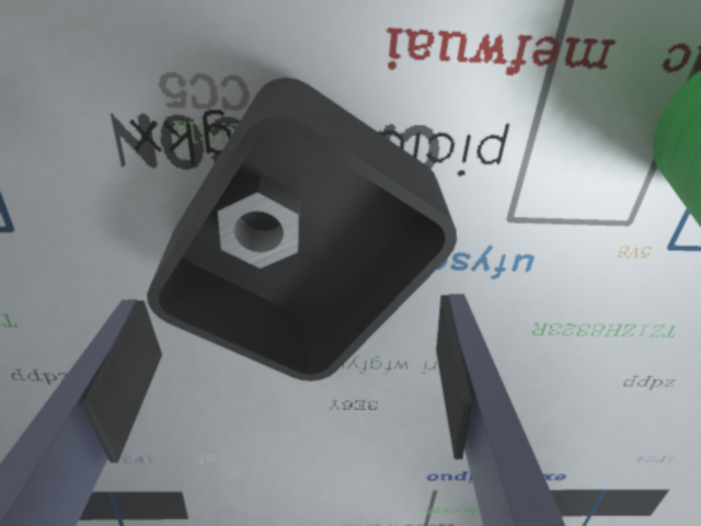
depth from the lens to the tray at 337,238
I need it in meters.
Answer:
0.24 meters.
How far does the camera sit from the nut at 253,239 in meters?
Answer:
0.23 meters.
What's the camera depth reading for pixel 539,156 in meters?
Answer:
0.22 meters.
